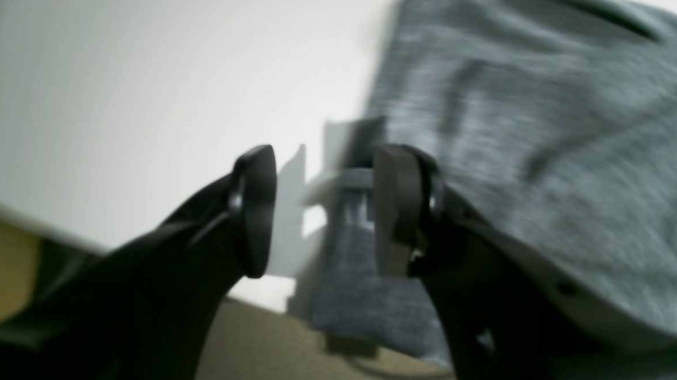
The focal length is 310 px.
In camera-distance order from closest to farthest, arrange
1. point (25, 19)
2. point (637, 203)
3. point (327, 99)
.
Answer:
point (637, 203)
point (327, 99)
point (25, 19)

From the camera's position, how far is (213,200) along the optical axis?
84 millimetres

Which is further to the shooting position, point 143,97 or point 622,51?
point 143,97

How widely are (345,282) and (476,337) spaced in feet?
0.344

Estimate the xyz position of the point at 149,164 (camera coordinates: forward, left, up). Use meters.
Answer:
(0.244, 0.150, 0.020)

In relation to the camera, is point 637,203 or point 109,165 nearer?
point 637,203

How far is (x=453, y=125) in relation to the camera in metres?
0.174

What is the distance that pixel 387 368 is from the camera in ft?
0.566

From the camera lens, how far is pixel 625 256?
0.471 ft

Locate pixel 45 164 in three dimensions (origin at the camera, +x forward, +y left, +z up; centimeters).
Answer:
(28.2, 27.3, 2.4)

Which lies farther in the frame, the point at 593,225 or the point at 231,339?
the point at 231,339

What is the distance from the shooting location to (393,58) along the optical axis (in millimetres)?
189

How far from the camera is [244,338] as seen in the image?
0.662ft

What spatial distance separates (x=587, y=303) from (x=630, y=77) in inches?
6.22

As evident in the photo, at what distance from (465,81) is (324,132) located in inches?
3.42

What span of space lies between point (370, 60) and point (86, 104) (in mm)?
260

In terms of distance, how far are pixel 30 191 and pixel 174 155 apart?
6.75 inches

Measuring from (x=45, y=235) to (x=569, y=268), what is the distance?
38.2 centimetres

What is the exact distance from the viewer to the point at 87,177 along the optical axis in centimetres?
26.4

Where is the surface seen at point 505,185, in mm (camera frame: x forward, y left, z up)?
(162, -86, 2)

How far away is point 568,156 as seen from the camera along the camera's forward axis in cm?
15.5

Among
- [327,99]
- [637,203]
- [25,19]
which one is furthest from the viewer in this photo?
[25,19]

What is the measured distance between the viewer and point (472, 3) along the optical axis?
178 millimetres
